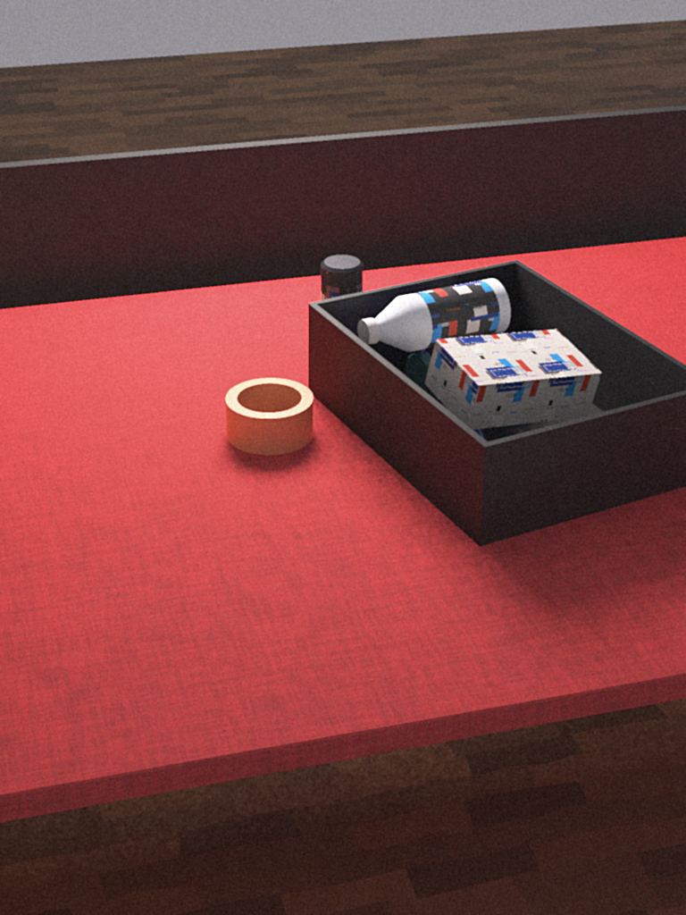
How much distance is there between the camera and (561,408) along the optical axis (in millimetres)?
1802

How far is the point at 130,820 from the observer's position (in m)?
2.485

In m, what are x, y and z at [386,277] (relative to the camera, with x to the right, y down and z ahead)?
(0.062, -0.259, 2.306)

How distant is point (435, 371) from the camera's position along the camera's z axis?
1.794m

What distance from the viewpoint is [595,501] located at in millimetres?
1737

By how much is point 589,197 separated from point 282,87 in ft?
11.809

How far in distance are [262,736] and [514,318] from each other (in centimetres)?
84.4

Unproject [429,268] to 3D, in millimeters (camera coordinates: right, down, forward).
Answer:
(125, -275, 2335)

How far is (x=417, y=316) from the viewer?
187.2 centimetres

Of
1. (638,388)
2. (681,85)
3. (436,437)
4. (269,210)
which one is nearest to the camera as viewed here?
(436,437)

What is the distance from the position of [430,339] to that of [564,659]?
510 millimetres

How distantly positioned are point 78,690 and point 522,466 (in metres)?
0.513

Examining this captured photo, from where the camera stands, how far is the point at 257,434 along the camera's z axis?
72.46 inches

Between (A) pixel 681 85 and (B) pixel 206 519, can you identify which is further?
(A) pixel 681 85

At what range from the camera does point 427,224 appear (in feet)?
7.872

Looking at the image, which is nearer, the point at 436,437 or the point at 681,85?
the point at 436,437

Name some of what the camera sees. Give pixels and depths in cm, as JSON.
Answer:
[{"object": "box", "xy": [512, 378], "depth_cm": 174.7}]

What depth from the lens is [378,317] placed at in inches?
74.15
